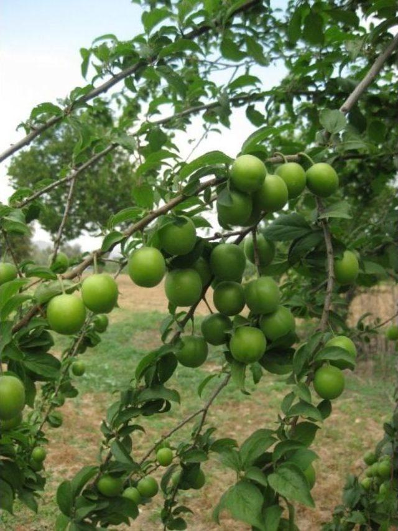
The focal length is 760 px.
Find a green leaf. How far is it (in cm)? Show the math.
Position in the image: (242, 503)
Edge pixels: (223, 494), (260, 512)
Size in the image = √((260 - 223)² + (512 - 494)²) = 41 px
Physical size ≈ 3.5 cm
Depth = focal length × physical size / size in the image = 760 × 3.5 / 41 = 64.9 cm
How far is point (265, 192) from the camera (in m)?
0.686
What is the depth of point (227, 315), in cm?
74.2
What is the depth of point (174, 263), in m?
0.710
